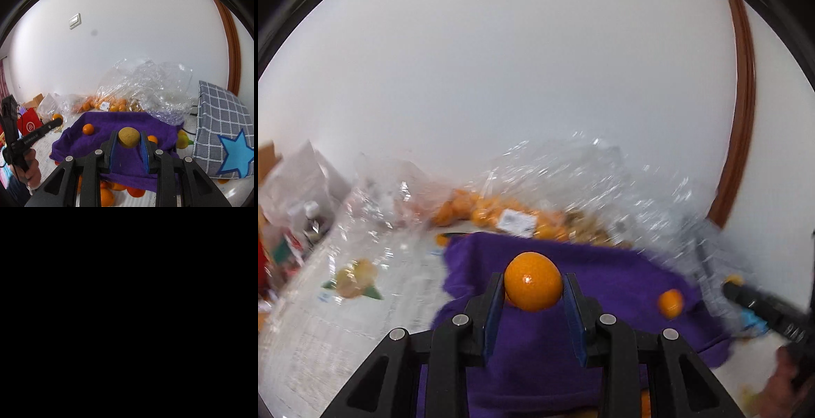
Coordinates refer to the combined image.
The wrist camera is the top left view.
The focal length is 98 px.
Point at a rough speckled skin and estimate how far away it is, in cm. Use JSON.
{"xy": [128, 137], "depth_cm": 10.8}
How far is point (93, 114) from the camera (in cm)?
36.2
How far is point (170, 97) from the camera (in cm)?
28.2
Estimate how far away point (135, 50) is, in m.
0.38
